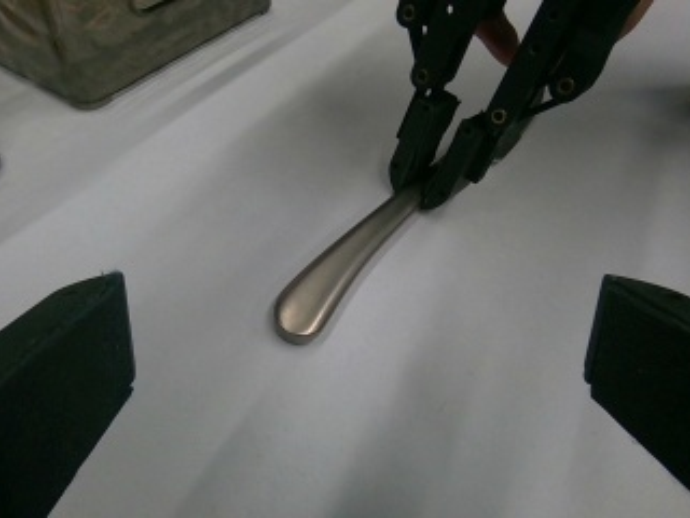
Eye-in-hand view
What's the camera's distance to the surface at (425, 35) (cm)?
~17.5 centimeters
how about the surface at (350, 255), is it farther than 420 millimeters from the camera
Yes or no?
no
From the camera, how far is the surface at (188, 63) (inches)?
~9.4 inches
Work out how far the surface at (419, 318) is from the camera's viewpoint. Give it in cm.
~16.7 centimeters
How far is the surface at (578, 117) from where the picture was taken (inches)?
~10.6 inches
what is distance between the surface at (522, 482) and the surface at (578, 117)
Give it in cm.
~20.9 centimeters
